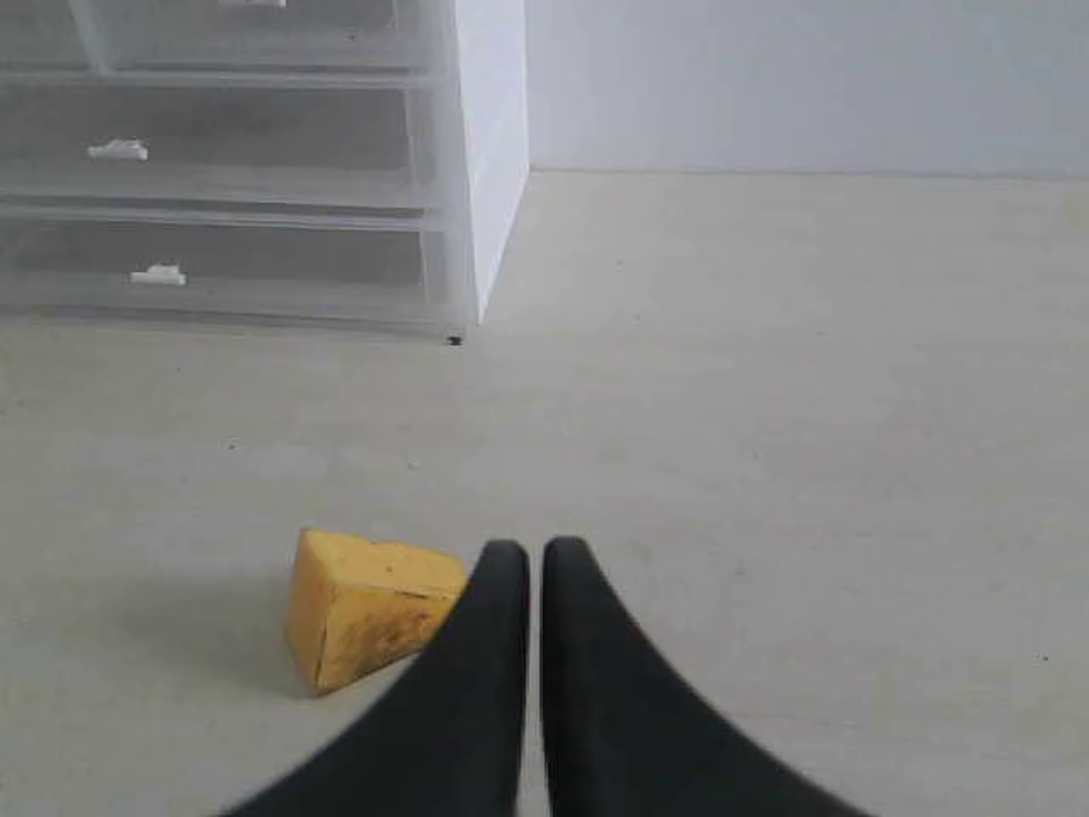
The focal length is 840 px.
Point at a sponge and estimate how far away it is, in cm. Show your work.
Position in the image: (366, 605)
Edge pixels: (362, 678), (385, 541)
Apparent size = sqrt((385 - 362)^2 + (678 - 541)^2) = 139 px
True size: about 4.8 cm
Distance from the camera = focal length * true size / apparent size = 840 * 4.8 / 139 = 29.0 cm
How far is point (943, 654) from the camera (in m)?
0.30
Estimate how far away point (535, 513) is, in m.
0.36
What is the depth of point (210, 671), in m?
0.30
